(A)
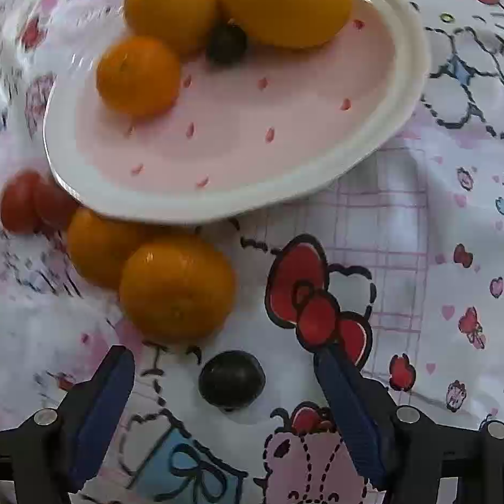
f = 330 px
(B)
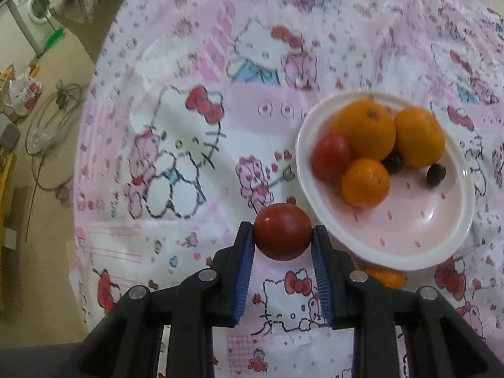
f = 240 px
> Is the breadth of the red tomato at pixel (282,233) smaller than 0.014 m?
No
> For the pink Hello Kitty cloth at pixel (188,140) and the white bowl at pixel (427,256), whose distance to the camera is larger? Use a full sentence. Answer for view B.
Measured from the camera, the farther of the pink Hello Kitty cloth at pixel (188,140) and the white bowl at pixel (427,256) is the pink Hello Kitty cloth.
